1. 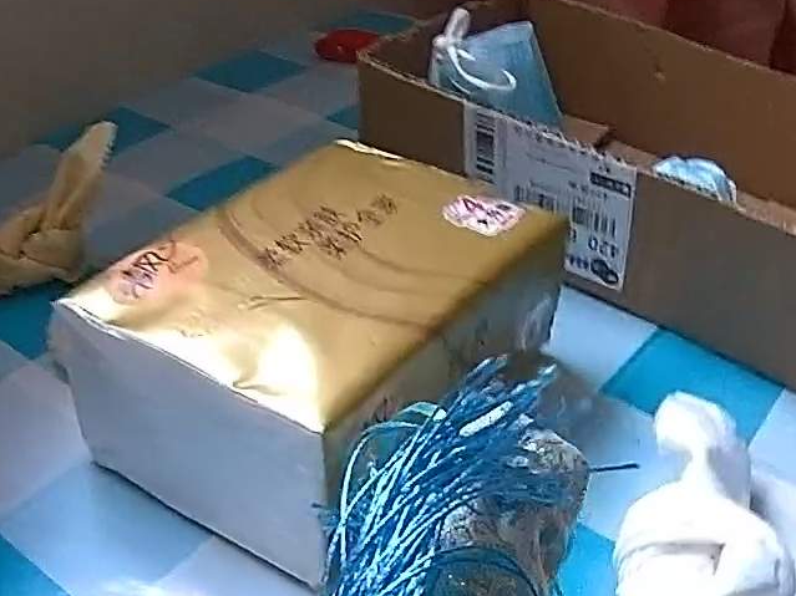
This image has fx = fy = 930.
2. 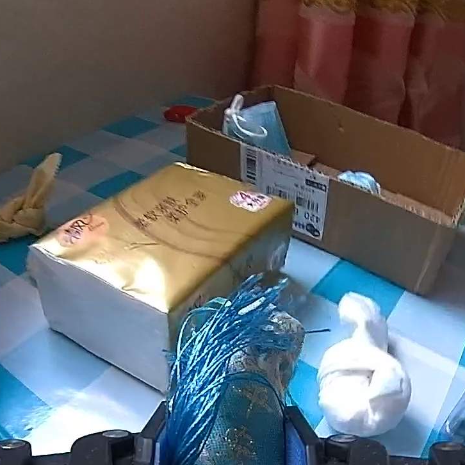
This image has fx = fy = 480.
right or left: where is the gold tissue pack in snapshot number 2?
left
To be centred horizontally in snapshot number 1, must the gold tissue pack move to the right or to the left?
right
